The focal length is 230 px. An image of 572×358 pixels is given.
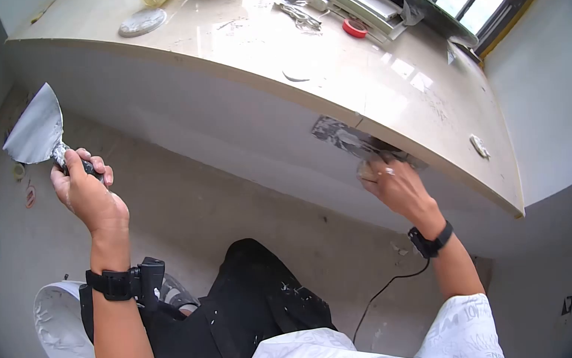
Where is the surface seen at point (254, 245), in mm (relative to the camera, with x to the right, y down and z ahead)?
(-91, 190, 636)

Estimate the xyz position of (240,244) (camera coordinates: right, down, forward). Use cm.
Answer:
(-13.0, 18.8, 63.3)

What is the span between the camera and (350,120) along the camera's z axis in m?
0.34

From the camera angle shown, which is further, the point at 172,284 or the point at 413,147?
the point at 172,284

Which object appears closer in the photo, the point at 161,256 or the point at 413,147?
the point at 413,147

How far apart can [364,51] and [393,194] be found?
0.955ft

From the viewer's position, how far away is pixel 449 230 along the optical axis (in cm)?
31.1

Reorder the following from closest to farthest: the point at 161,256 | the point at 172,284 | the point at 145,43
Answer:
the point at 145,43 < the point at 172,284 < the point at 161,256

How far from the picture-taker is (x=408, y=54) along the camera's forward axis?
18.16 inches

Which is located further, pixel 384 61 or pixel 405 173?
pixel 384 61

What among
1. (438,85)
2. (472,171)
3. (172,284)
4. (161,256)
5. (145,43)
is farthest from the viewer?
(161,256)

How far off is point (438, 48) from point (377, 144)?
0.59 metres

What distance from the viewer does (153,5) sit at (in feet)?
1.09

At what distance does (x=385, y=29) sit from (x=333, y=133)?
29.0cm

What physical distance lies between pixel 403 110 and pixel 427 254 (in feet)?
0.88

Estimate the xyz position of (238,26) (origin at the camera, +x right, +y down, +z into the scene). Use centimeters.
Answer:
(-8.6, -28.1, 34.8)

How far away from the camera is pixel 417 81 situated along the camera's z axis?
407mm

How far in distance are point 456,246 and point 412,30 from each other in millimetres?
645

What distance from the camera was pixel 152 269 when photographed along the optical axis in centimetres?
22.8

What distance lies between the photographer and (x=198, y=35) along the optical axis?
0.32m

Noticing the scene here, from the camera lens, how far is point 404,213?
352 millimetres

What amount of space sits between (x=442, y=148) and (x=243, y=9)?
0.48 m

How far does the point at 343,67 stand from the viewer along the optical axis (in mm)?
359
